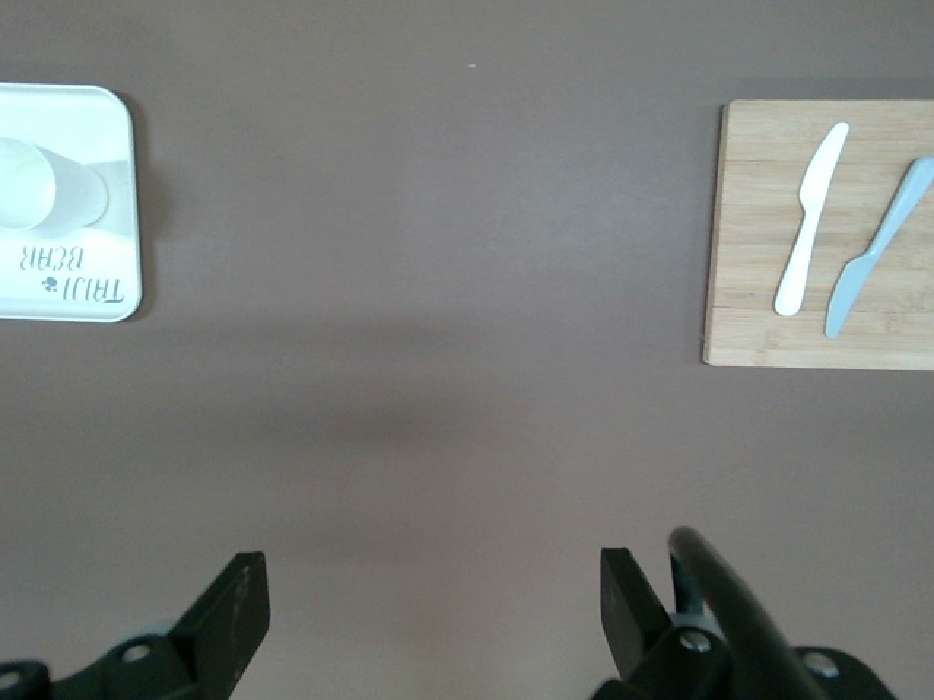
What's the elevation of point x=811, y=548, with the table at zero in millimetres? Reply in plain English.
It's 0 mm up.
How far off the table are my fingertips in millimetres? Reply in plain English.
The drop is 393 mm.
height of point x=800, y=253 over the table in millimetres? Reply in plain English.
It's 15 mm up.
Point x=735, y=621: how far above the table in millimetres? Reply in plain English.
It's 453 mm up.
